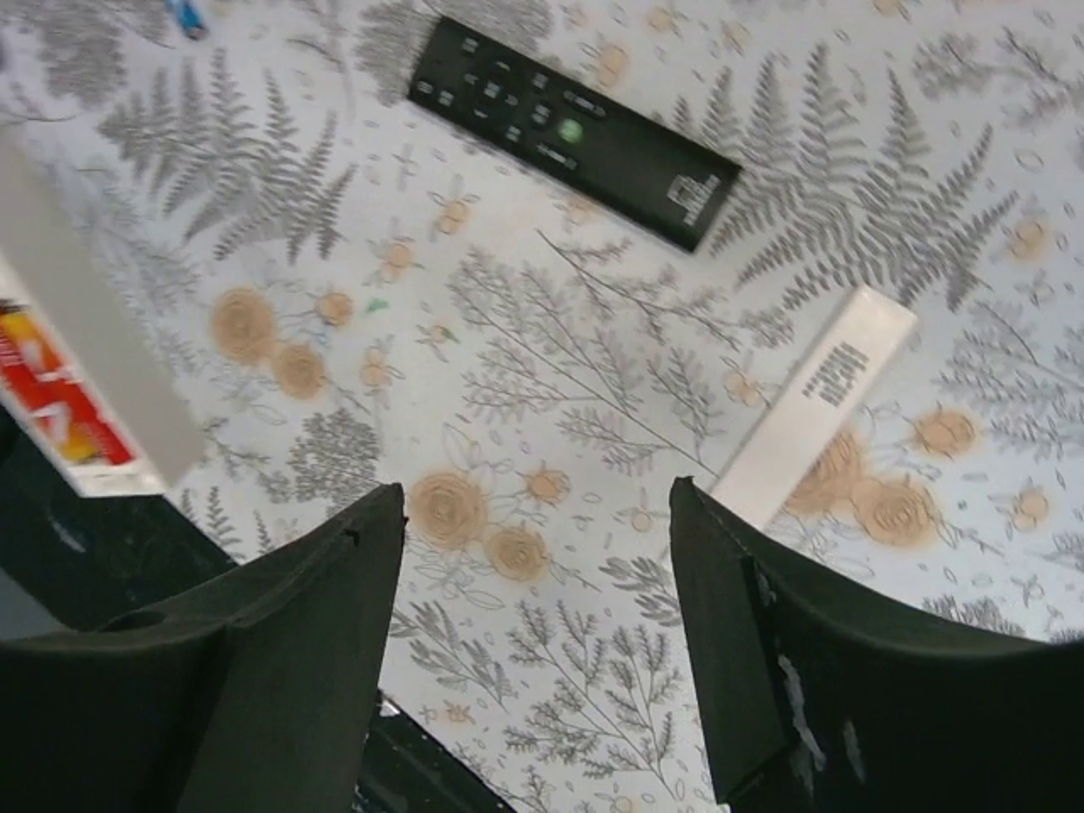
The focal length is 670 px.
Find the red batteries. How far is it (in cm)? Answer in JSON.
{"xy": [51, 393], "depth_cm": 15.6}
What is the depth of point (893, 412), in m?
0.277
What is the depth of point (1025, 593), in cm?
27.4
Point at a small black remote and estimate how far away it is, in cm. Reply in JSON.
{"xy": [573, 129], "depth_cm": 28.0}
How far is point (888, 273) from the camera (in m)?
0.271
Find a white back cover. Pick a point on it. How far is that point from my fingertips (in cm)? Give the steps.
Where the fingertips would meet: at (536, 499), depth ~ 14.9 cm
White back cover: at (817, 403), depth ~ 28.0 cm
Ahead = object depth - fingertip depth = 28.0 - 14.9 = 13.1 cm
Right of the fingertips ~ 11.7 cm
Down from the fingertips ~ -2.3 cm
Straight-line distance = sqrt(ahead**2 + right**2 + down**2) = sqrt(13.1**2 + 11.7**2 + (-2.3)**2) = 17.7 cm
